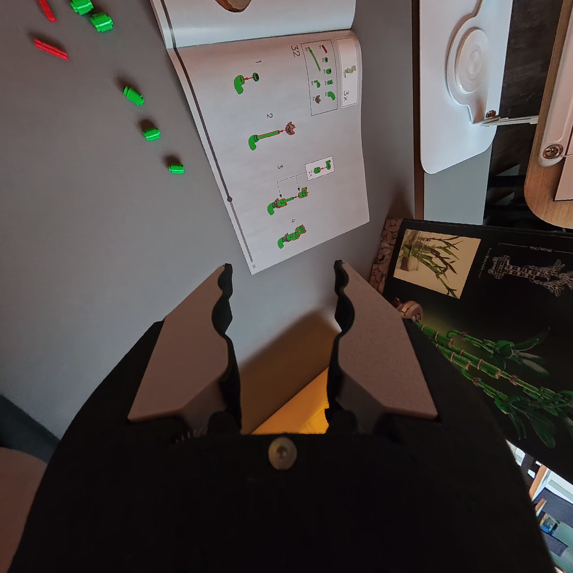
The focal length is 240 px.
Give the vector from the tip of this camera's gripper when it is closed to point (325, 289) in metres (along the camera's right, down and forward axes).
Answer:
(0.054, 0.017, 0.173)

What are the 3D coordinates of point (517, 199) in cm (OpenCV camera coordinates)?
(169.4, -64.0, 176.2)

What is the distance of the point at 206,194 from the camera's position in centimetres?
22.4

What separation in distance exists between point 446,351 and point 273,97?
31.7cm

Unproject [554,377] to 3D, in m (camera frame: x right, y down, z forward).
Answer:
(0.222, 0.075, 0.199)

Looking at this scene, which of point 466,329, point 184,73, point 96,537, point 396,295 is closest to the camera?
point 96,537

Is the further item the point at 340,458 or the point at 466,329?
the point at 466,329

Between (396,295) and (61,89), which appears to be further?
(396,295)

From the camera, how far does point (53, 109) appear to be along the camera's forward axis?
0.539ft

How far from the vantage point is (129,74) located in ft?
0.575

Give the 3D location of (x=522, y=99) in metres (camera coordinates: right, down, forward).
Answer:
(1.453, -1.150, 1.479)

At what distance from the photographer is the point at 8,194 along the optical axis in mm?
168

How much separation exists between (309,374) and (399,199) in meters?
0.286

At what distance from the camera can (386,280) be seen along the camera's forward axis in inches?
13.17

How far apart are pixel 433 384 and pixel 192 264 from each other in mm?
223

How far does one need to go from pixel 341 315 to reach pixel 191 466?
0.257 feet

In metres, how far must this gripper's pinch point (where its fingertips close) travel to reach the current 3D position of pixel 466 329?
0.224

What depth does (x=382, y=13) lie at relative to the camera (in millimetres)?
241

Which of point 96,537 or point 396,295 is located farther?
point 396,295

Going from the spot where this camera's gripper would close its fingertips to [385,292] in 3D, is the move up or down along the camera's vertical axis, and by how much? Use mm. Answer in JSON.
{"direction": "down", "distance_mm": 22}

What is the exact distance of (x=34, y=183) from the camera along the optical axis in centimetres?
17.1

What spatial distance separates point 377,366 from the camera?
0.240 feet

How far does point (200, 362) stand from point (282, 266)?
217mm

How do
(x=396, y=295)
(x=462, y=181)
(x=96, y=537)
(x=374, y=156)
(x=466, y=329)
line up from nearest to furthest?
(x=96, y=537), (x=466, y=329), (x=374, y=156), (x=396, y=295), (x=462, y=181)

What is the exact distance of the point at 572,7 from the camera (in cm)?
17.3

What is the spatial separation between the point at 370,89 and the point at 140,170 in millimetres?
252

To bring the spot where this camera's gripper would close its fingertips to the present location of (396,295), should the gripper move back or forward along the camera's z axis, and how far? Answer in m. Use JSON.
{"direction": "forward", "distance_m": 0.170}
